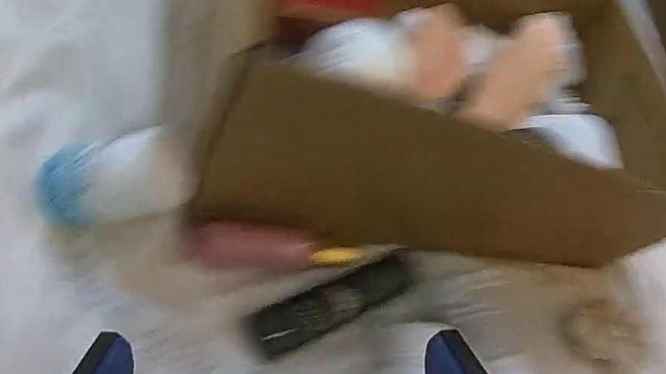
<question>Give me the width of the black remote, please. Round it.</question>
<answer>approx. 2cm</answer>
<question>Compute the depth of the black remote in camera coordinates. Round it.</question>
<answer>approx. 17cm</answer>
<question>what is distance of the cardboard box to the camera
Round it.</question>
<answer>approx. 14cm</answer>
